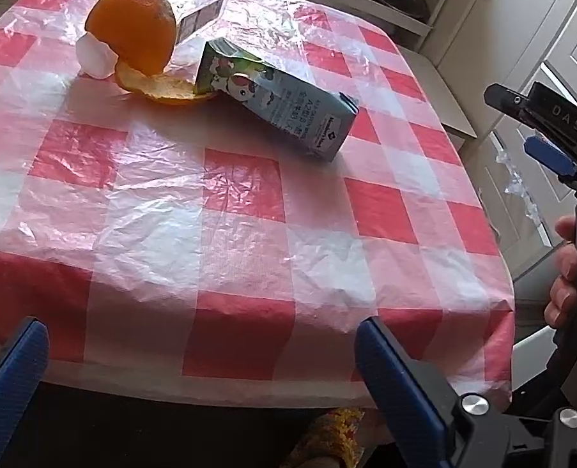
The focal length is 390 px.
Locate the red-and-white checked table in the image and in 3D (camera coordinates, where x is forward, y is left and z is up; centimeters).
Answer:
(177, 205), at (22.6, 6.5, 1.7)

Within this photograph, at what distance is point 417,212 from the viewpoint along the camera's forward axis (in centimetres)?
31.5

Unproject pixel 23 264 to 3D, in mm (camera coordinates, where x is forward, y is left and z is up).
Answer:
(164, 130, -17)

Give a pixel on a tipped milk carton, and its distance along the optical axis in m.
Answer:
(276, 101), 0.275 m

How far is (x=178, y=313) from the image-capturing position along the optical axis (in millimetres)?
193

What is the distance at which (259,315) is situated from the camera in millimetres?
207

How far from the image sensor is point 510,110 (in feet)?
0.776

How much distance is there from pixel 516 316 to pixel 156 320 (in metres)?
1.079

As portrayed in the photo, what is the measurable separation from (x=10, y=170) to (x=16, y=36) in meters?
0.176

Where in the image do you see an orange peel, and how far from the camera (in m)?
(132, 29), 0.241 m

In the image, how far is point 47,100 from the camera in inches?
9.13

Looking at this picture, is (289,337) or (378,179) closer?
(289,337)

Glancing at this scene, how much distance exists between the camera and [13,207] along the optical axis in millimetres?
176

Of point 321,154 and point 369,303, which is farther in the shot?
point 321,154

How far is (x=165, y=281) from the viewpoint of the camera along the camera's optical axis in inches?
7.63

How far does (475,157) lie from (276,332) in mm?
877

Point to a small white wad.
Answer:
[94, 57]

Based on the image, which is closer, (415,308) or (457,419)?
(457,419)

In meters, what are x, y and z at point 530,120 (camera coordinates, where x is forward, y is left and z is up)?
(0.221, -0.168, 0.070)

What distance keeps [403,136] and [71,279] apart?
1.087 feet

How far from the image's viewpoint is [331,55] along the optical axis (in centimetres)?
43.7
